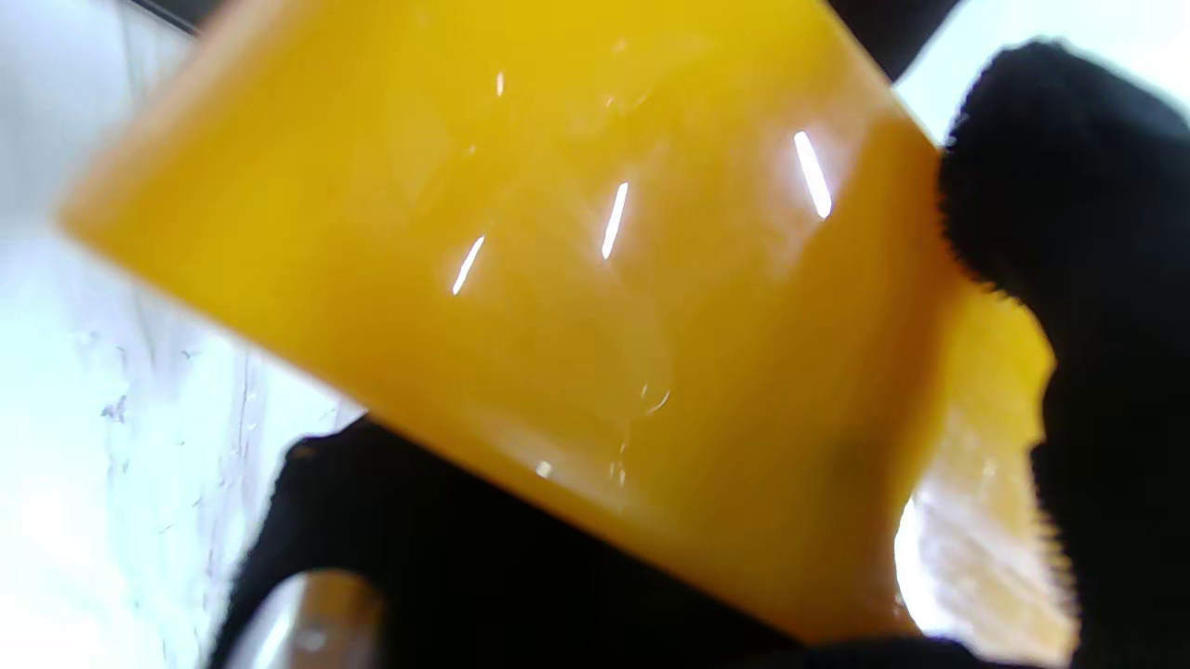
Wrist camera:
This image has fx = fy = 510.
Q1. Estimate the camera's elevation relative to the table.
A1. It's 0.178 m up.

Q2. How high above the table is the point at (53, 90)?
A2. It's 0.000 m up.

